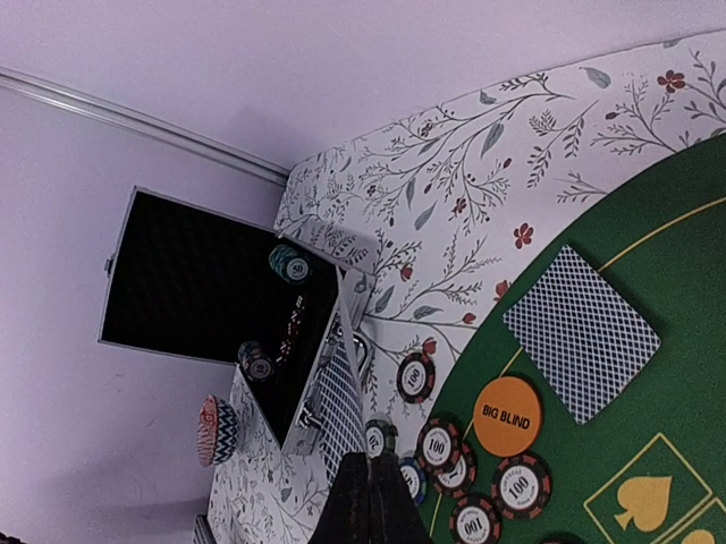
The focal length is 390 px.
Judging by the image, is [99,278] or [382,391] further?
[99,278]

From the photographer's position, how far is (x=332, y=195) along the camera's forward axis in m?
0.496

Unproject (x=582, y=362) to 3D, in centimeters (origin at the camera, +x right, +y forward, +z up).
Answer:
(11.7, 18.1, -4.9)

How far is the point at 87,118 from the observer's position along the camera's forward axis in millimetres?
520

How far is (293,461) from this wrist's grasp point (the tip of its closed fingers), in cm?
35.8

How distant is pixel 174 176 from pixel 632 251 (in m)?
0.675

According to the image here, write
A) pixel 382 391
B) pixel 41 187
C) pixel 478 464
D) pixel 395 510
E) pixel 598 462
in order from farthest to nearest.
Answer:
pixel 41 187, pixel 382 391, pixel 478 464, pixel 598 462, pixel 395 510

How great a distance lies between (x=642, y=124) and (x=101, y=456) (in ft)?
2.911

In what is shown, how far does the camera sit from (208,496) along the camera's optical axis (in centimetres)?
67.3

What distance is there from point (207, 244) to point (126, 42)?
279 mm

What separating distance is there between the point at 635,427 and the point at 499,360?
0.319ft

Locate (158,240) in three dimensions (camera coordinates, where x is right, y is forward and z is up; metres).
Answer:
(-0.251, 0.425, 0.036)

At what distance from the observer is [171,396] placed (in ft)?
2.091

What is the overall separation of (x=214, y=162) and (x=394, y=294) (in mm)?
488

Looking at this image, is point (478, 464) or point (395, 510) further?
point (478, 464)

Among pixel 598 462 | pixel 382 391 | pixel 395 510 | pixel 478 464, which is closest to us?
pixel 395 510

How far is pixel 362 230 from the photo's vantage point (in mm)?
412

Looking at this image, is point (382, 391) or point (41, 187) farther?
point (41, 187)

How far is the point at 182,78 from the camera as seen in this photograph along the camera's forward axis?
16.53 inches

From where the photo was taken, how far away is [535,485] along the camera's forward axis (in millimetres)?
176

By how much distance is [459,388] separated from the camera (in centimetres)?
24.8

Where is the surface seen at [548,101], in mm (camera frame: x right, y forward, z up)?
(136, 245, 125)

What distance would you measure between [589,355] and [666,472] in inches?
3.00

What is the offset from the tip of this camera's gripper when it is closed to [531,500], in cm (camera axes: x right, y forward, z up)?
(9.1, 8.2, -7.6)

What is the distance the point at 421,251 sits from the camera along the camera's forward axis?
12.73 inches

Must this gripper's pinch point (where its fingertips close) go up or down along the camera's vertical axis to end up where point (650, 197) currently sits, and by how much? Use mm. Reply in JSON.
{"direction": "up", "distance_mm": 92}

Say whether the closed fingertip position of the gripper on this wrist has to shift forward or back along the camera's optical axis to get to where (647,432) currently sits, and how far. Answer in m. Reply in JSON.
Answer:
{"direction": "forward", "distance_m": 0.047}
